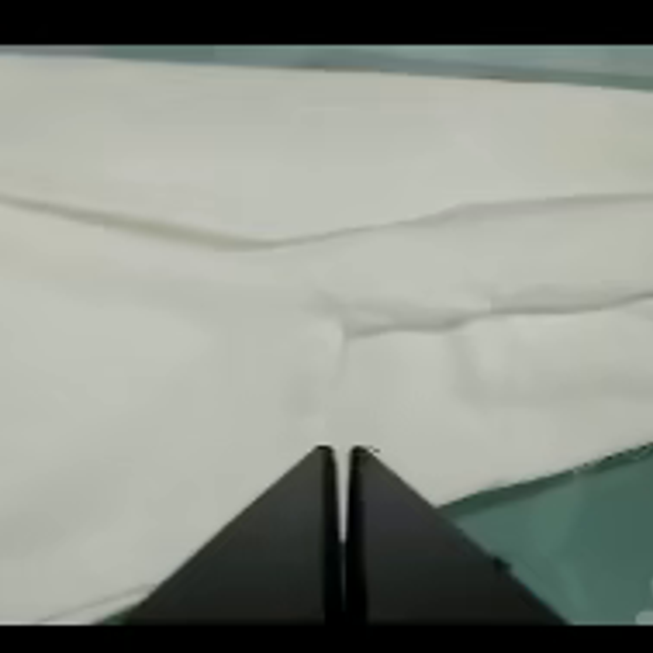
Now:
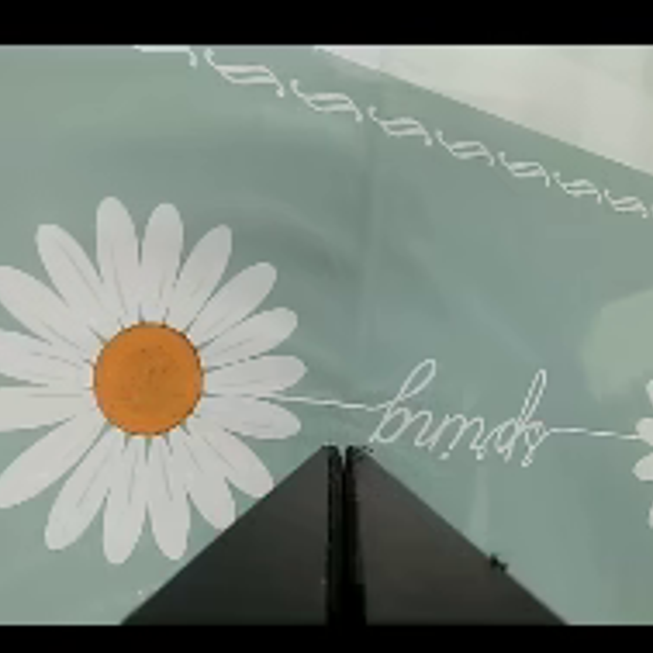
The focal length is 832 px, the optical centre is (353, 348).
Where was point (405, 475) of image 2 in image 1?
out of view
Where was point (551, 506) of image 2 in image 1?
out of view
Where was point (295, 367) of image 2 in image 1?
out of view
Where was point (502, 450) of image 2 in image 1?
out of view
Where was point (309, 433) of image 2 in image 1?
out of view
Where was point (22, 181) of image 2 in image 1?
out of view
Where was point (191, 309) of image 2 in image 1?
out of view
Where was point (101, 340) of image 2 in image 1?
out of view
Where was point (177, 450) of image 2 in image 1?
out of view
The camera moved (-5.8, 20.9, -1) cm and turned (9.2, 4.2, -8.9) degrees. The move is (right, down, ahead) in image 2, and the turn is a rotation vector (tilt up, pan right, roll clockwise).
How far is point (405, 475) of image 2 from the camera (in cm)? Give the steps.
Match in image 1: out of view, so can't triangulate
Depth ≈ 33.7 cm
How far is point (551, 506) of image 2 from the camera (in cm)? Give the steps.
Match in image 1: out of view, so can't triangulate
Depth ≈ 38.3 cm
